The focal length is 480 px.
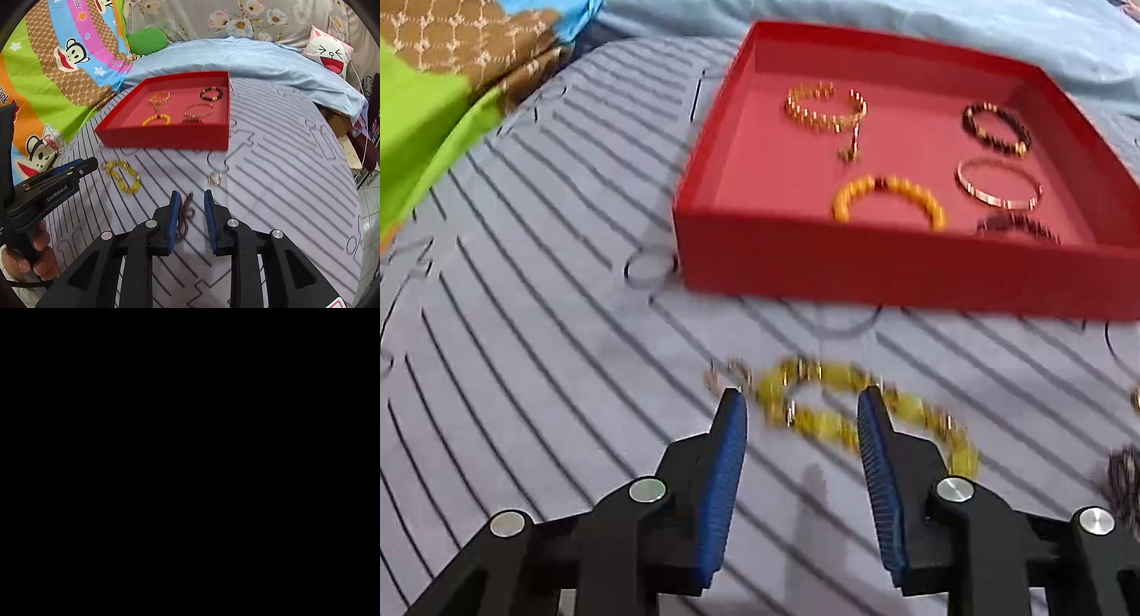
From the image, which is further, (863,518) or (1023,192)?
(1023,192)

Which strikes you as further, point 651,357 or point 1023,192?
point 1023,192

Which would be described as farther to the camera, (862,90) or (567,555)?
(862,90)

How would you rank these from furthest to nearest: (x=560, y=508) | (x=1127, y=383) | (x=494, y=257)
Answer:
(x=494, y=257), (x=1127, y=383), (x=560, y=508)

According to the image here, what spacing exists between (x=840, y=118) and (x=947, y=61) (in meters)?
0.123

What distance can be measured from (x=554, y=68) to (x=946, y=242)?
17.40 inches

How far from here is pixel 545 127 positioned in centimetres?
30.8

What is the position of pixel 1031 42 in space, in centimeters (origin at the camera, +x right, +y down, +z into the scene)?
(31.0, -30.6, 42.3)

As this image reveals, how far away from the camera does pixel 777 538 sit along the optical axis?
0.487 feet

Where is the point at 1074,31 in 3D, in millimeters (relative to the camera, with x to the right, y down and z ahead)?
(446, -395, 486)

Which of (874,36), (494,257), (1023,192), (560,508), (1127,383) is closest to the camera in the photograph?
(560,508)

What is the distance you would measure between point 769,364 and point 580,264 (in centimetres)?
10.7

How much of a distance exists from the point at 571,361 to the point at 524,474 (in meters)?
0.053

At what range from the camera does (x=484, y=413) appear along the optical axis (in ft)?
0.561

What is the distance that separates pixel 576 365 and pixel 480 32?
0.385m

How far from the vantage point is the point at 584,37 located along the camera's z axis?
46.3cm

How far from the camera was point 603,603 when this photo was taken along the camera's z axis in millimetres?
55

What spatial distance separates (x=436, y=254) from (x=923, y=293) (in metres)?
0.258

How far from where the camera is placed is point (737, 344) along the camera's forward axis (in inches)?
7.76

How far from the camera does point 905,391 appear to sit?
0.183m

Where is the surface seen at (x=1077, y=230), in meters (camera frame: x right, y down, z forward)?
(0.196, -0.046, 0.244)

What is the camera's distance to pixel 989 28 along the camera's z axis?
42.4cm

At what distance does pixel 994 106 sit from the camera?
33.3 centimetres
